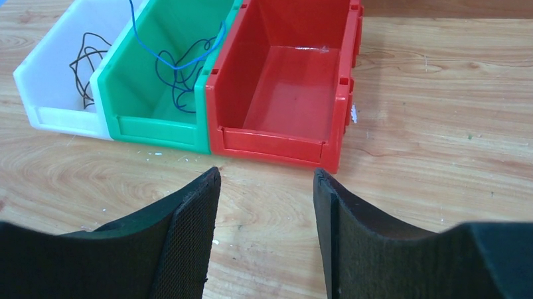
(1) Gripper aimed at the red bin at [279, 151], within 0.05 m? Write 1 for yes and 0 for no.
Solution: 0
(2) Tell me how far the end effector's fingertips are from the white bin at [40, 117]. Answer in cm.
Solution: 33.3 cm
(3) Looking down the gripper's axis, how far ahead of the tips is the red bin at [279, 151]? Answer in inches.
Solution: 2.9 in
